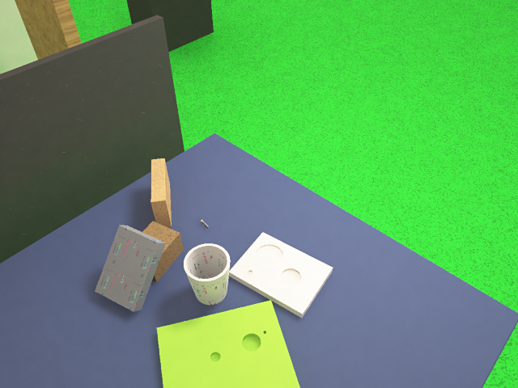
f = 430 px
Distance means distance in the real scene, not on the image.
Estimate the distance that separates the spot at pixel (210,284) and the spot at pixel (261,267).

approx. 11.4 cm

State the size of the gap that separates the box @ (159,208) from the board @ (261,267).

approx. 15.1 cm

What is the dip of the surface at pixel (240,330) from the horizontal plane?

approx. 0°

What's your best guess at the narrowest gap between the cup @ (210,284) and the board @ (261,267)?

approx. 1.3 cm

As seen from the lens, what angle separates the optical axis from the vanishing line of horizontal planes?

approx. 45°

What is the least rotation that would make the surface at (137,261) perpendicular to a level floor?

approx. 48°

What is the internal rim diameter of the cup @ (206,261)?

approx. 6.0 cm

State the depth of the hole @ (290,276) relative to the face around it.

approx. 0.6 cm

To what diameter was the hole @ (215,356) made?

approx. 1.4 cm

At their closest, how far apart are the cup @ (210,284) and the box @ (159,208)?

approx. 12.5 cm

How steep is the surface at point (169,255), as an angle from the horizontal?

approx. 90°

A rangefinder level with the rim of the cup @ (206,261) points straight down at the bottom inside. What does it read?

approx. 7.2 cm

